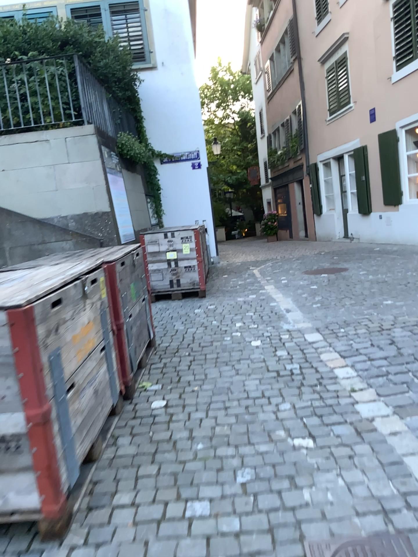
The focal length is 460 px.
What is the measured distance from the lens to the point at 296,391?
116 inches

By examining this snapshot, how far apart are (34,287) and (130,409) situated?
129cm

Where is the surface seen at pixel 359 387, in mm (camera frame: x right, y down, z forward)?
(946, 719, 2883)

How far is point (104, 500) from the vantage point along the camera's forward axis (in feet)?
6.60

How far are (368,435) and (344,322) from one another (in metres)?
2.10

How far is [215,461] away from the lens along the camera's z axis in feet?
7.38

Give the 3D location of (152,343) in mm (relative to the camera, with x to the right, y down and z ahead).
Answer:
(-511, 657, 4238)

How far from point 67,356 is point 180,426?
917mm

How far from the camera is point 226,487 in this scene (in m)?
2.04

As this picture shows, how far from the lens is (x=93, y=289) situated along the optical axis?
249cm

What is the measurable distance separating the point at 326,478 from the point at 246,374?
4.46 ft

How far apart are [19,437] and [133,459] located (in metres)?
0.76

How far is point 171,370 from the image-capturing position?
3.58m

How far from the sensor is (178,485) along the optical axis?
2.09 meters

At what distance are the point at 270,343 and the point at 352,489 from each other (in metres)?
2.07

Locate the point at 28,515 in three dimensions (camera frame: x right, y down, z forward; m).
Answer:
(-0.70, 0.94, 1.78)

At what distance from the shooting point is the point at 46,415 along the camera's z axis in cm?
173

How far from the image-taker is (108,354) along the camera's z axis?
9.16ft
